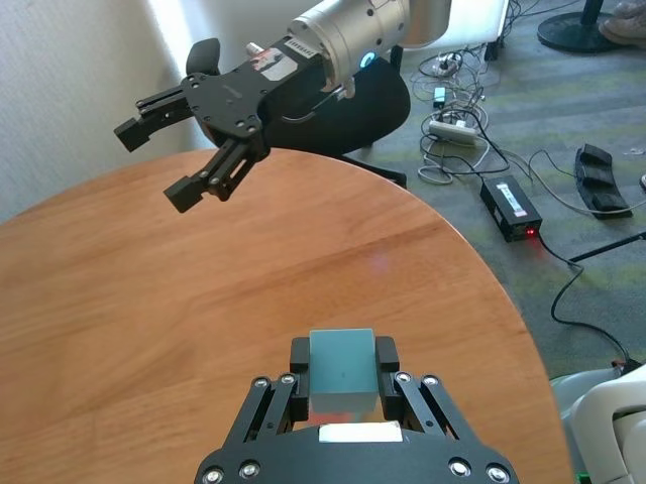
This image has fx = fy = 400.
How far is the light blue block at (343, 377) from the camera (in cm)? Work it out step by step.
Real size ≈ 3.6 cm
Opposite edges: (342, 330), (344, 412)
Size in the image = √((344 − 342)² + (412 − 330)²) = 82 px
Depth = focal length × real size / size in the image = 400 × 3.6 / 82 = 17.6 cm
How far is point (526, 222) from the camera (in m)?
1.216
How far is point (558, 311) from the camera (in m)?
1.083
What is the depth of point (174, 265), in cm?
36.7
